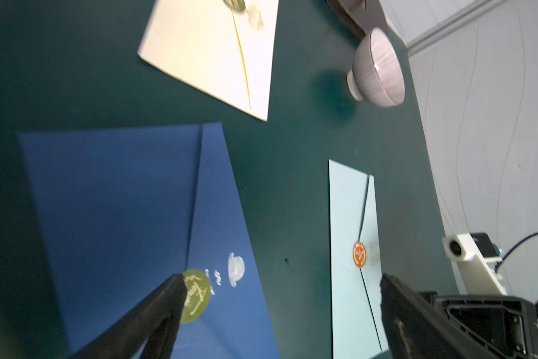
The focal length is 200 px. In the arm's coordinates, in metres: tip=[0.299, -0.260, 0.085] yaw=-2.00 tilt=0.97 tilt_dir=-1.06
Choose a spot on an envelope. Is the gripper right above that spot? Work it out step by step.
Envelope: pixel (360, 340)
Spot straight below the gripper: (219, 266)
Gap right in the image ≈ 0.178 m
Gap up in the image ≈ -0.094 m
Image right, in the arm's axes = (cos(yaw), sin(yaw)) = (cos(-2.00), sin(-2.00)) = (-0.416, -0.909)
Image up, in the arm's axes = (-sin(yaw), cos(yaw)) = (0.909, -0.416)
Move = gap right × image right + gap up × image up = 0.178 × (-0.416, -0.909) + (-0.094) × (0.909, -0.416) = (-0.159, -0.123) m
Goal = tip + move = (0.299, -0.260) + (-0.159, -0.123) = (0.140, -0.383) m
Distance to move = √((-0.159)² + (-0.123)²) = 0.201 m
Lined up (within 0.02 m)? 0.201 ≥ 0.02, so no
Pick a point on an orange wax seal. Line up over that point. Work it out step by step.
Orange wax seal: pixel (360, 256)
Spot straight below the gripper: (219, 266)
Gap right in the image ≈ 0.191 m
Gap up in the image ≈ -0.007 m, ignoring height (the point only appears above the landing spot because of the viewpoint)
Image right, in the arm's axes = (cos(yaw), sin(yaw)) = (cos(-2.00), sin(-2.00)) = (-0.416, -0.909)
Image up, in the arm's axes = (-sin(yaw), cos(yaw)) = (0.909, -0.416)
Move = gap right × image right + gap up × image up = 0.191 × (-0.416, -0.909) + (-0.007) × (0.909, -0.416) = (-0.086, -0.171) m
Goal = tip + move = (0.299, -0.260) + (-0.086, -0.171) = (0.213, -0.431) m
Distance to move = √((-0.086)² + (-0.171)²) = 0.191 m
Lined up already (within 0.02 m)? 0.191 ≥ 0.02, so no
